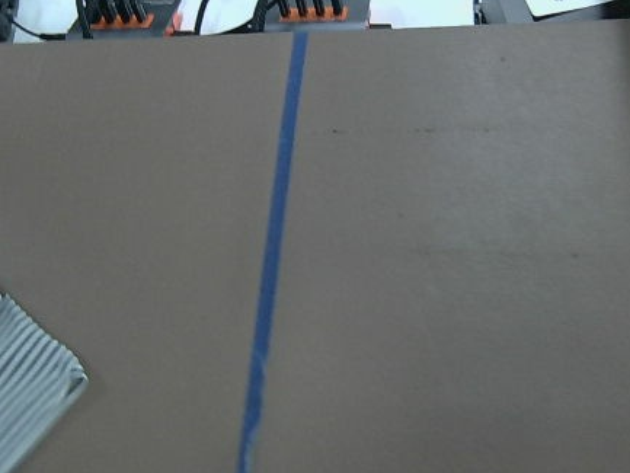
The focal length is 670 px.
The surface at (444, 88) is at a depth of 42.6 centimeters.
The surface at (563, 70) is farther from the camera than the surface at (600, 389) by 6.8 centimeters.
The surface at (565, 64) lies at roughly 41.6 centimeters from the camera.
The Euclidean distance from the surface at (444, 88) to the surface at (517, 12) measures 9.9 centimeters.
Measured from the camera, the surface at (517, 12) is 47.0 centimeters away.
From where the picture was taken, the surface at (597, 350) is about 35.3 centimeters away.
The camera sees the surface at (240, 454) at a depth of 37.0 centimeters.
